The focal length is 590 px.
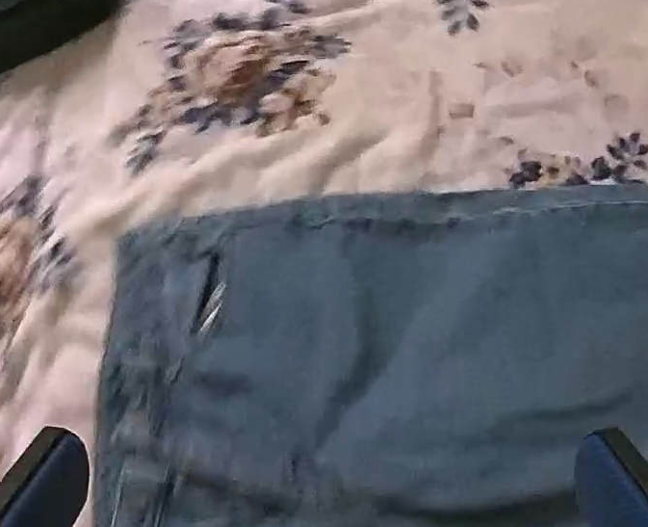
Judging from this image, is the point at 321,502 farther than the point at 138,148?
No

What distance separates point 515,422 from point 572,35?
1.128 feet

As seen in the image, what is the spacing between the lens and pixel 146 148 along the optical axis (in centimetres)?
49.4

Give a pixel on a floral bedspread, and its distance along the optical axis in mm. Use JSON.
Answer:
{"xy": [375, 37], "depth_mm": 495}

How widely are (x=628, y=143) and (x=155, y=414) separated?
41.8cm

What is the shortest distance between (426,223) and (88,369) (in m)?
0.280

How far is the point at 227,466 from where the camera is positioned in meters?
0.372

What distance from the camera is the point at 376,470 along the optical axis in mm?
360

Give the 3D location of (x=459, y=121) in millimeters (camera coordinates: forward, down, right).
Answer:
(453, -112, 107)

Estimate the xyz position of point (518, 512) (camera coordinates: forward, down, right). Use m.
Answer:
(0.334, 0.155, 0.121)

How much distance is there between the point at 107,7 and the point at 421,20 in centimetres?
34.4

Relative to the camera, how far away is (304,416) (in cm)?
38.2

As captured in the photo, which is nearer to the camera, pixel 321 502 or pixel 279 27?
pixel 321 502

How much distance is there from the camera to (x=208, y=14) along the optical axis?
53.8 cm

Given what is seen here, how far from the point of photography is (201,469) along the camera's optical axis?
37.4 cm

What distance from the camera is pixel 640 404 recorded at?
33.8 cm

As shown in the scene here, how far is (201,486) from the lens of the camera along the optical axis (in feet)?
1.205
